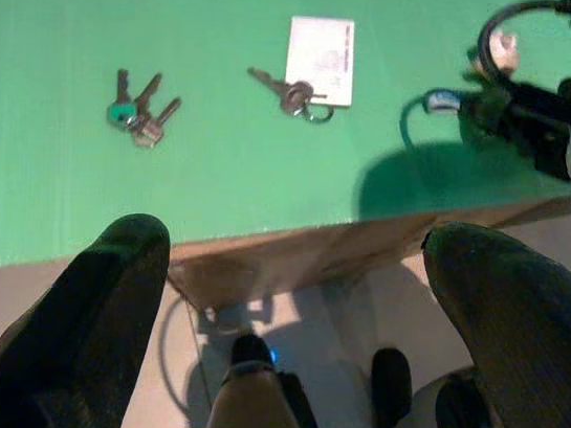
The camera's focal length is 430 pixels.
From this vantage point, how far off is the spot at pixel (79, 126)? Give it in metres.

0.285 metres

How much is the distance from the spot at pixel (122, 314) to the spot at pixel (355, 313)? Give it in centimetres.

71.4 centimetres

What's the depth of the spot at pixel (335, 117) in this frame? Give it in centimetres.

31.0 centimetres

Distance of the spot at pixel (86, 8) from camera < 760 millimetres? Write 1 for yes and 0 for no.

1

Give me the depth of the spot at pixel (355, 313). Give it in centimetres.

75.2 centimetres

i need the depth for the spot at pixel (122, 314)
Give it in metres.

0.072 metres

